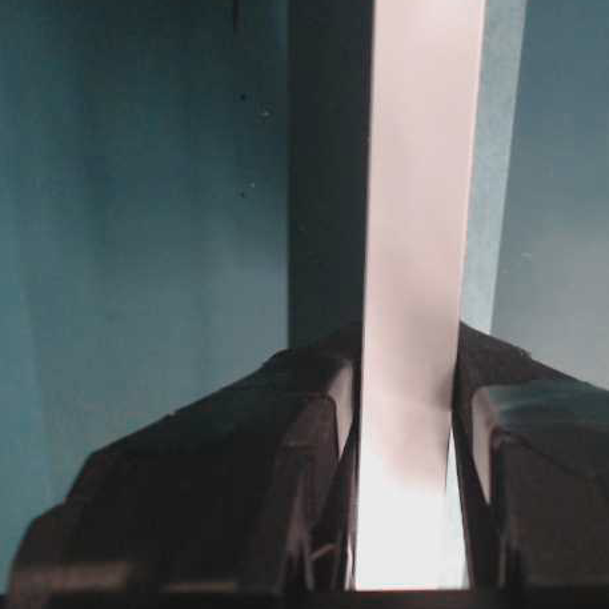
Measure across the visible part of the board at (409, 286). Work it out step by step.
Actual size ≈ 1.5 cm
Edge pixels: (365, 285), (461, 288)
Size in the image = √((461 - 365)² + (288 - 285)²) = 96 px
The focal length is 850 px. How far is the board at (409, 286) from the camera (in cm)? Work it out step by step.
Distance = focal length × actual size / size in the image = 850 × 1.5 / 96 = 13.3 cm
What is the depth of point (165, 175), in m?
0.169
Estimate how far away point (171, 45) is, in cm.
16.0
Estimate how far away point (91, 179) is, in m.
0.169
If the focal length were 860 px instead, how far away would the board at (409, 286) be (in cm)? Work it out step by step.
Distance = focal length × actual size / size in the image = 860 × 1.5 / 96 = 13.4 cm
